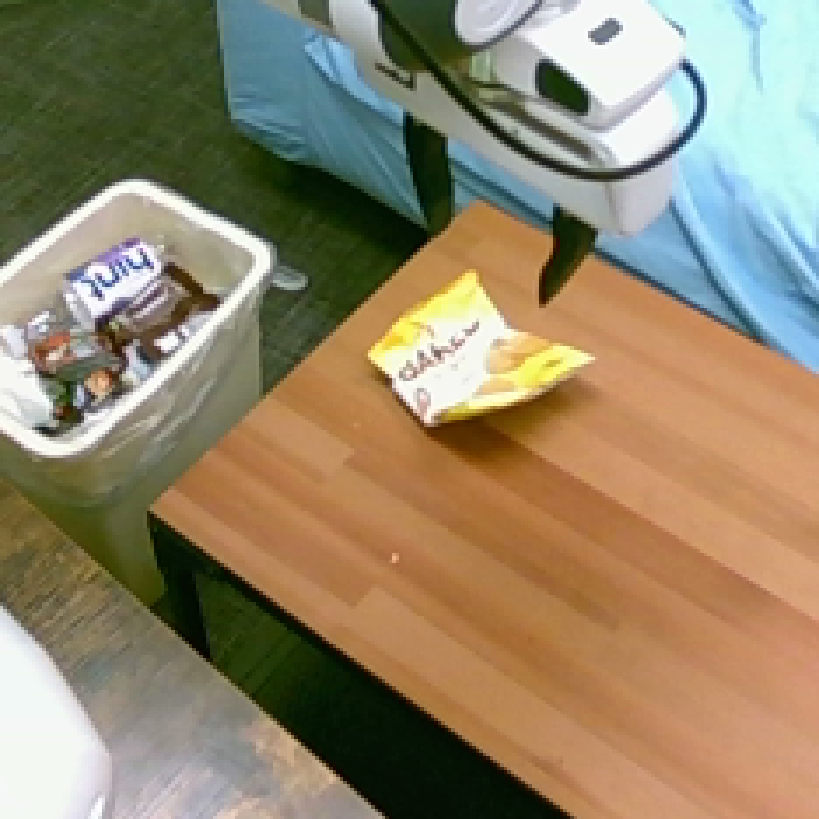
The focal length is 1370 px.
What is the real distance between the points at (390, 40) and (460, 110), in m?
0.189
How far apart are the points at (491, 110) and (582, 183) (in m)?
0.064
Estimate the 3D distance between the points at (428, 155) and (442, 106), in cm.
5.4
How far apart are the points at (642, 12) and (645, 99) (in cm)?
4.3
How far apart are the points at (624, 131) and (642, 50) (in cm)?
3.9
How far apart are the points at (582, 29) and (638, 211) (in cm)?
10.0
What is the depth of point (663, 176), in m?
0.700
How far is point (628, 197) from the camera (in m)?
0.686
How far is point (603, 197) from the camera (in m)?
0.702
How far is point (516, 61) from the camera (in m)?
0.664
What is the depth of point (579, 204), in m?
0.721
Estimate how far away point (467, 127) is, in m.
0.754
